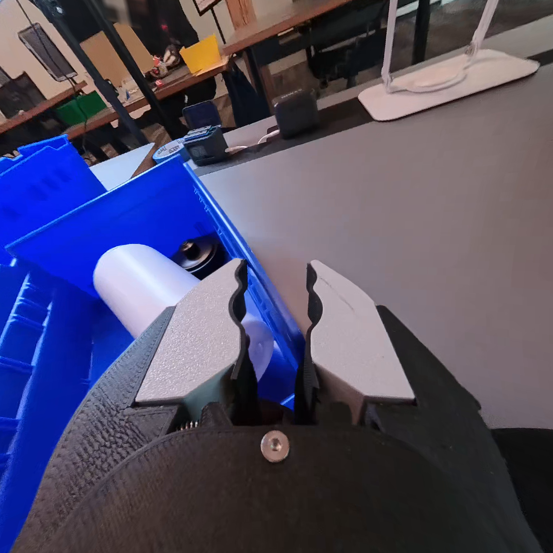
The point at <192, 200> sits 0.295 meters from the camera.
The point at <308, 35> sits 1.326 meters from the camera.
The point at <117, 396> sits 0.062 meters from the camera.
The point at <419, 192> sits 0.269 meters from the camera.
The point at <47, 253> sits 0.264 meters from the camera.
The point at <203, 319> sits 0.087 meters from the camera.
